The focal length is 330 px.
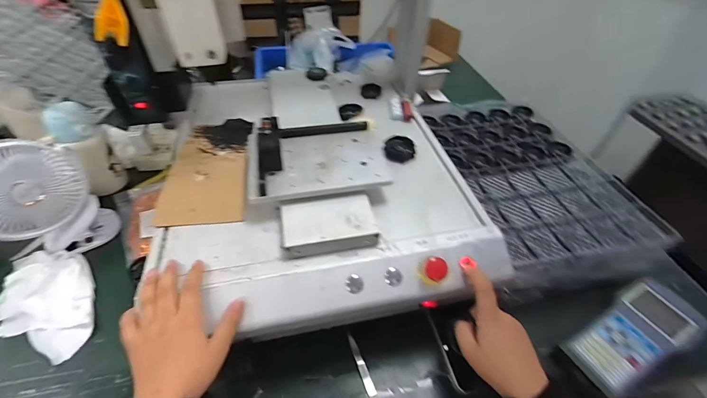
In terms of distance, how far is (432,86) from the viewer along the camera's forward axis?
3.080 feet

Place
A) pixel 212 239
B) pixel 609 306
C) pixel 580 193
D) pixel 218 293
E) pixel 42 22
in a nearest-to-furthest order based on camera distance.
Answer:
pixel 218 293
pixel 212 239
pixel 609 306
pixel 580 193
pixel 42 22

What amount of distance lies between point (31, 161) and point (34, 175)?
0.022 metres

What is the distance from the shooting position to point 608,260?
505mm

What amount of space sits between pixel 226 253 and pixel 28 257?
0.412 m

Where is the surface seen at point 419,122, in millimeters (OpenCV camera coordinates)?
(128, -148, 642)

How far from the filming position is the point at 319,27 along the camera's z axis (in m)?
1.003

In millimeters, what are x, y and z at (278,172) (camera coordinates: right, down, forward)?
(-106, -38, 470)

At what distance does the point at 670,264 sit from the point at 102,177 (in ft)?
3.366

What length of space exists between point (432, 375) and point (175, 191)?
44.7 cm

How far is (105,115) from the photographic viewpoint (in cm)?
59.0

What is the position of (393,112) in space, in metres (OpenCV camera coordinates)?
(0.079, -0.170, 0.658)

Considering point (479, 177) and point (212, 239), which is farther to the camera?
point (479, 177)

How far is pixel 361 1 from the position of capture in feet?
3.250

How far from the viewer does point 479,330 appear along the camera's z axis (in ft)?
1.274

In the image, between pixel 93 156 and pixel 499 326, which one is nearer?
pixel 499 326

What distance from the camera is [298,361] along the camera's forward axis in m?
0.460

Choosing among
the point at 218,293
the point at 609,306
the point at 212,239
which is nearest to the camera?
the point at 218,293

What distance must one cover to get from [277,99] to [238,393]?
0.502 m

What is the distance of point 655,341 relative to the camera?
466mm

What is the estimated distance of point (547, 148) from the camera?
2.109 ft

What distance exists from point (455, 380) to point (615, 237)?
331 mm
